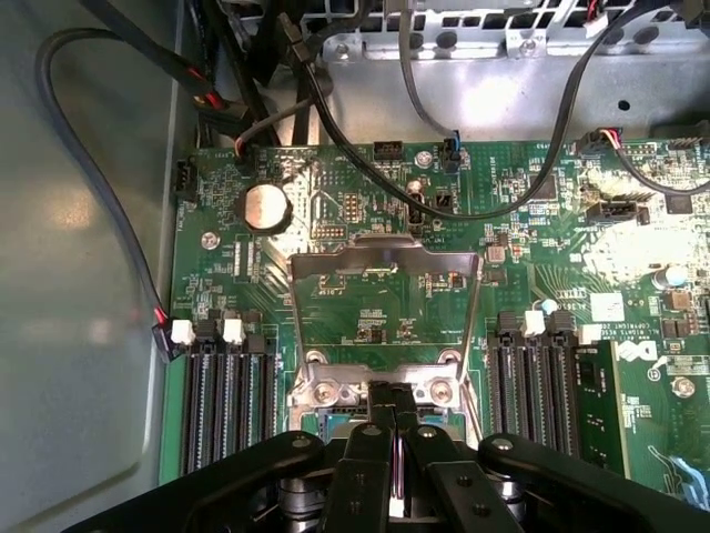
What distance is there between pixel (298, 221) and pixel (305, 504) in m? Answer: 0.122 m
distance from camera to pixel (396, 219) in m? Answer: 0.190 m
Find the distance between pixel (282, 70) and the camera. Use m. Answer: 0.225 m
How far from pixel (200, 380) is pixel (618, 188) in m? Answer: 0.196 m
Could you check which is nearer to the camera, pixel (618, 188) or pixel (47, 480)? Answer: pixel (47, 480)
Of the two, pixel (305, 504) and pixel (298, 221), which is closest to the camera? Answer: pixel (305, 504)
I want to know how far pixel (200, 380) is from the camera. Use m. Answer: 0.177 m
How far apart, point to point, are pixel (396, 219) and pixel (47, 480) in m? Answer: 0.149 m
